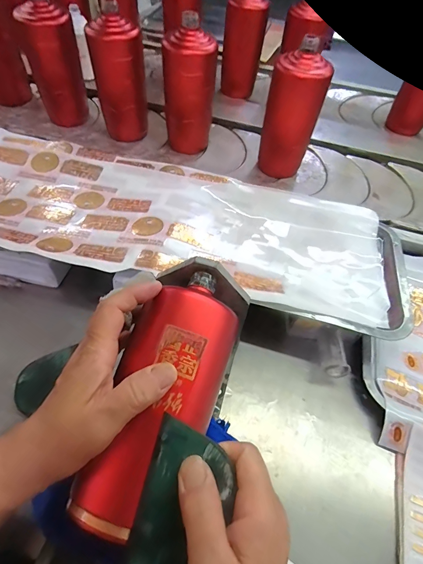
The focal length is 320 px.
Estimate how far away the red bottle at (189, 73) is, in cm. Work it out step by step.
Endpoints: (189, 10), (189, 154)
True size: about 23.6 cm
Apparent size = 154 - 10 = 144 px
Depth = focal length * true size / apparent size = 320 * 23.6 / 144 = 52.4 cm
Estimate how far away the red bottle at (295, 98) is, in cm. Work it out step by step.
Endpoints: (317, 36), (268, 176)
True size: about 23.6 cm
Apparent size = sqrt((317 - 268)^2 + (176 - 36)^2) = 148 px
Depth = focal length * true size / apparent size = 320 * 23.6 / 148 = 51.0 cm
